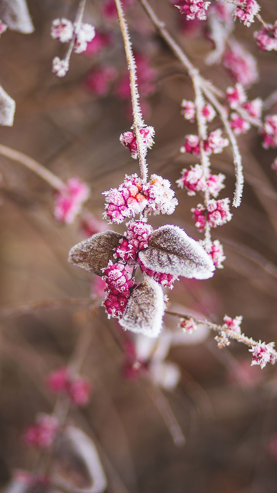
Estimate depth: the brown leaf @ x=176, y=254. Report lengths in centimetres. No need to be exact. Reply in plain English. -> I'd estimate 17cm.
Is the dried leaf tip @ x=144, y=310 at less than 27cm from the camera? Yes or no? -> yes
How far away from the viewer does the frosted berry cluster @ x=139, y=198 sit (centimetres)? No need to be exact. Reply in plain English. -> Depth: 17cm.
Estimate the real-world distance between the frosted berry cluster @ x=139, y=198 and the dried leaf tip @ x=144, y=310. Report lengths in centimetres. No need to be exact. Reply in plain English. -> The distance is about 4cm.
